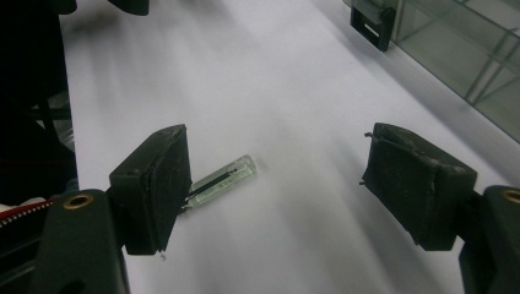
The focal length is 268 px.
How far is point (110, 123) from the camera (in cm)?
18.9
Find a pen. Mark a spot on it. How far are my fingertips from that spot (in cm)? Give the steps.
Where the fingertips would meet: pixel (280, 162), depth ≈ 11.2 cm
Pen: pixel (222, 179), depth ≈ 13.5 cm
Forward = object depth − fingertip depth = 13.5 − 11.2 = 2.3 cm
Right of the fingertips ≈ -2.8 cm
Down from the fingertips ≈ 1.0 cm
Distance = √(forward² + right² + down²) = √(2.3² + (-2.8)² + 1.0²) = 3.8 cm
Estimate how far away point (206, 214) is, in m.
0.136
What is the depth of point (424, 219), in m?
0.070
